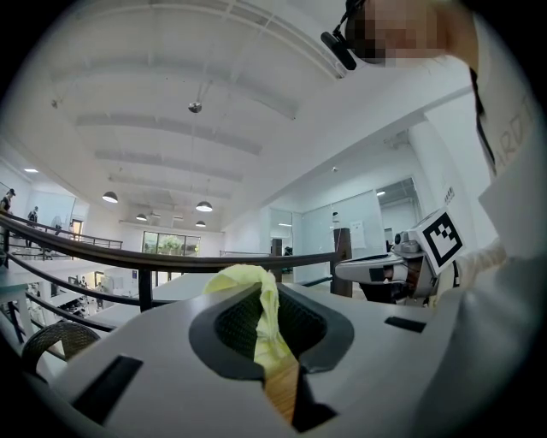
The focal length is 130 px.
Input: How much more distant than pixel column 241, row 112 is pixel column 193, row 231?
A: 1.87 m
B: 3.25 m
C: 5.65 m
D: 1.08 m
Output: B: 3.25 m
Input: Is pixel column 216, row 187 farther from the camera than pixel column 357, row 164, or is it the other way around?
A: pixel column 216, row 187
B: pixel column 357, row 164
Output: A: pixel column 216, row 187
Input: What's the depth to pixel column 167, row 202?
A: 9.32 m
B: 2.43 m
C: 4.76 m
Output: C: 4.76 m
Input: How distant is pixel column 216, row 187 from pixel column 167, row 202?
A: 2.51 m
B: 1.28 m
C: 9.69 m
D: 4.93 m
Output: A: 2.51 m
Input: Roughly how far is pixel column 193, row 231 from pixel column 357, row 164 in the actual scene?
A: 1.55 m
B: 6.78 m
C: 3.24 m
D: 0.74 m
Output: B: 6.78 m
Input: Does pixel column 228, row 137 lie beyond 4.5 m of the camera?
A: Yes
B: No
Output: B: No
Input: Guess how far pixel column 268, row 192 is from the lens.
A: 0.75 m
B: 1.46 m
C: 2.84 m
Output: C: 2.84 m
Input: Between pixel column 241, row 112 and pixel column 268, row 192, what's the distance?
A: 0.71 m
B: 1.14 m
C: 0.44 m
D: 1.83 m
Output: D: 1.83 m
